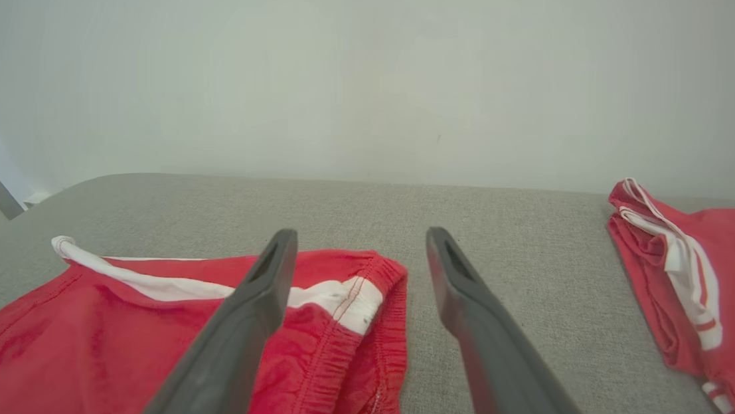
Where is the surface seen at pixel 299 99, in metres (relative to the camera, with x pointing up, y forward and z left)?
(0.160, 0.486, 0.101)

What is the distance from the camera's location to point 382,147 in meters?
0.494

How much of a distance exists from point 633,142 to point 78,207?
25.59 inches

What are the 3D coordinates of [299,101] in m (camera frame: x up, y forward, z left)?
(0.157, 0.488, 0.102)

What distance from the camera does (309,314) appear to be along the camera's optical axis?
0.483 feet

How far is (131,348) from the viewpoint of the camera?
17.6 cm

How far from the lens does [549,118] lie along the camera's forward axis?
40.9 centimetres

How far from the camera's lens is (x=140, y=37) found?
1.641 ft

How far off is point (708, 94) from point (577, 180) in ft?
0.544

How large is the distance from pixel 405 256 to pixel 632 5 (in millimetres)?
363

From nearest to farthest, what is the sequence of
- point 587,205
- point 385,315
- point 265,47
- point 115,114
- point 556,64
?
point 385,315 → point 587,205 → point 556,64 → point 265,47 → point 115,114

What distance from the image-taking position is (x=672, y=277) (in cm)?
18.9

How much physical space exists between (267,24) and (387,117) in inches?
8.06

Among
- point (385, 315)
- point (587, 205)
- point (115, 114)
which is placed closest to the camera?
point (385, 315)

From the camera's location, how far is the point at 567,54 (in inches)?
14.41

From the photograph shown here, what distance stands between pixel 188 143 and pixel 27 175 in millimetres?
554

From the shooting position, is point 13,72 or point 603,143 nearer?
point 603,143

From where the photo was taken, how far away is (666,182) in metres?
0.411

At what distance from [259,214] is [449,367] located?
212 mm

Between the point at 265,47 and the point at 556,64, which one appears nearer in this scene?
the point at 556,64

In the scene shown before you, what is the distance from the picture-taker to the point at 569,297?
20.6 cm

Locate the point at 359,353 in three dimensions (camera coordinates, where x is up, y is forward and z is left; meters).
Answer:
(-0.064, 0.144, 0.003)
